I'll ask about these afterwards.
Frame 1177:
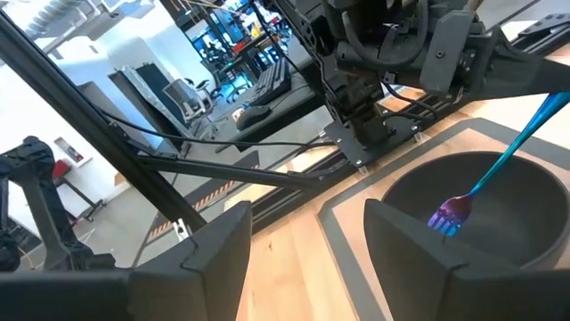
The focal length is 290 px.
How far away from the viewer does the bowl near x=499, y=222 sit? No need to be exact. 28 cm.
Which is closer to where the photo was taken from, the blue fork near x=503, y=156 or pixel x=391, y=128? The blue fork near x=503, y=156.
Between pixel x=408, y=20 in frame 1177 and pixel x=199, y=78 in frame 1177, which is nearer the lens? Pixel x=408, y=20 in frame 1177.
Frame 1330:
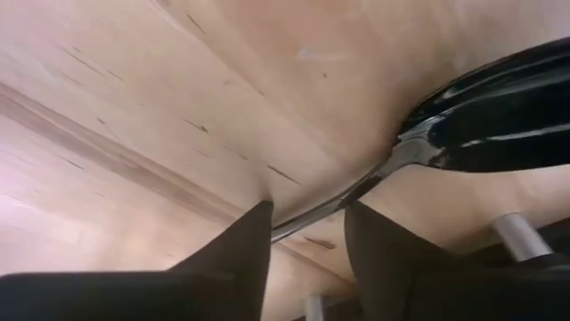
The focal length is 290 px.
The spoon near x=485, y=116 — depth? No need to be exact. 8 cm.
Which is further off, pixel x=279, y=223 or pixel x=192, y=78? Pixel x=279, y=223.
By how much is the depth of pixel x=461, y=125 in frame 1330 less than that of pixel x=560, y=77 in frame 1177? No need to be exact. 14 cm.
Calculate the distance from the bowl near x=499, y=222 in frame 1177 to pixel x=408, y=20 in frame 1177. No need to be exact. 21 cm.
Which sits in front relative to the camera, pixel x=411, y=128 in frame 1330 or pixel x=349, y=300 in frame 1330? Pixel x=411, y=128 in frame 1330.
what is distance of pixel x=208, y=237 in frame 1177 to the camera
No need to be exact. 7 cm.
